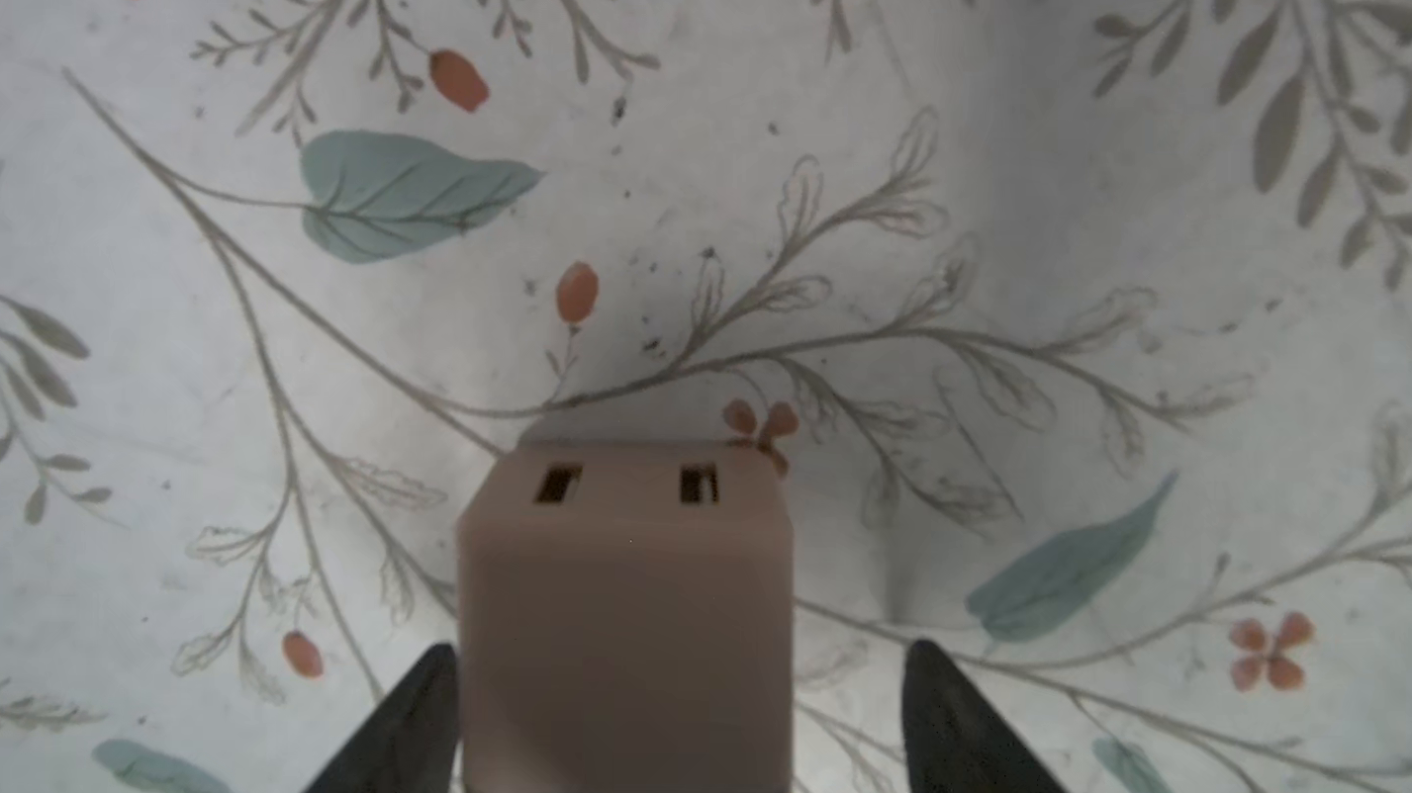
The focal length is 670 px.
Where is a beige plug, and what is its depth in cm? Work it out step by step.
Location: (621, 546)
Endpoints: (460, 661), (791, 661)
Size in the image = 791 − 460 = 331 px
Actual size ≈ 3.9 cm
Depth = focal length × actual size / size in the image = 670 × 3.9 / 331 = 7.9 cm
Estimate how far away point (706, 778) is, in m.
0.079
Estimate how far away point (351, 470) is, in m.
0.100
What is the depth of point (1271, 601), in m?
0.103
